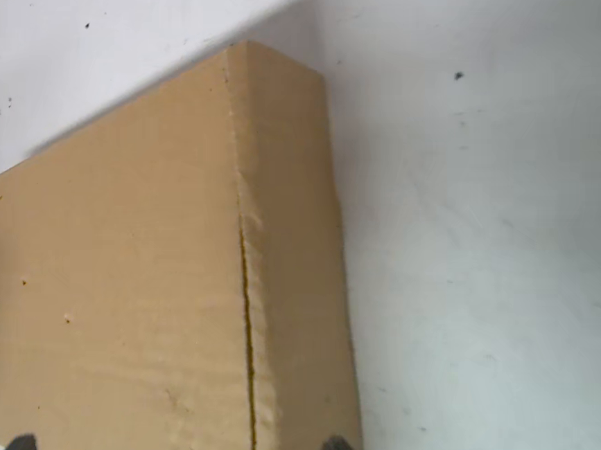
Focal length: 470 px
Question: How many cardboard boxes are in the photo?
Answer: Just one.

Question: Need depth of the surface at (486, 156) from the camera. Report lengths in cm.
Answer: The camera depth at the surface at (486, 156) is 16.7 cm.

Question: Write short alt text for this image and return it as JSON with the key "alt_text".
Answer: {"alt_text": "Plain brown cardboard box with a worn edge on a marked whitish surface"}

Question: the depth at the surface at (61, 131) in cm?
Answer: From the lens, the surface at (61, 131) is about 32.9 cm away.

Question: which is deeper the surface at (20, 66) or the box at (113, 302)
Answer: Between the surface at (20, 66) and the box at (113, 302), the greater distance from the camera belongs to the surface at (20, 66).

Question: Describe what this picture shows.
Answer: A plain brown cardboard box with a split along one edge rests on a scuffed, pale surface marked with dark specks.

